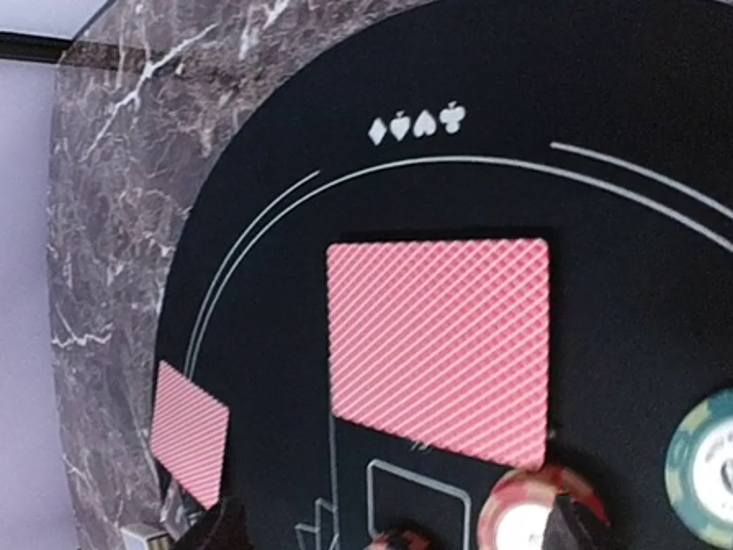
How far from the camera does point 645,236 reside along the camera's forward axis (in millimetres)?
123

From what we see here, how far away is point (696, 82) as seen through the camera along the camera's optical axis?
0.11m

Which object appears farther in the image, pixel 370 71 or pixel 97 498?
pixel 97 498

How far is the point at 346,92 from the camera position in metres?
0.20

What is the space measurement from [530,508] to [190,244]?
0.739ft

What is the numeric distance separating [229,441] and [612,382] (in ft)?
0.68

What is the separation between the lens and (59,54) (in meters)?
0.63

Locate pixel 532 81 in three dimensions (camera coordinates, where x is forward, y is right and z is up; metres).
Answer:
(0.143, 0.045, 0.053)

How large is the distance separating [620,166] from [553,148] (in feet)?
0.07

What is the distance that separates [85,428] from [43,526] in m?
0.30

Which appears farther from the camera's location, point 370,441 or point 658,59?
point 370,441

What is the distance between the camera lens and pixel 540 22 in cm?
13.9

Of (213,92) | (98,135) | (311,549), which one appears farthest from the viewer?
(98,135)

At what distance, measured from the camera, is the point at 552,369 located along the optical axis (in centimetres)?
14.4

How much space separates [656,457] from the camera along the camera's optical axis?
0.12 metres

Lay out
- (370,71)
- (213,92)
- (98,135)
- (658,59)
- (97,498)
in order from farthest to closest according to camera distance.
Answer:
(97,498) → (98,135) → (213,92) → (370,71) → (658,59)

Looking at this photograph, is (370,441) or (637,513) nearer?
(637,513)

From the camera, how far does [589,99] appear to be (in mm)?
131

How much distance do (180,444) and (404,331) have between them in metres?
0.20

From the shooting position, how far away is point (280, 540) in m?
0.25

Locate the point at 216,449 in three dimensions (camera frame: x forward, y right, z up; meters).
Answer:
(0.281, -0.080, -0.092)

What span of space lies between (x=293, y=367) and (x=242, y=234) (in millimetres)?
67

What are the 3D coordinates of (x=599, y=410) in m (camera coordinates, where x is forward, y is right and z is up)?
(0.134, 0.060, -0.035)
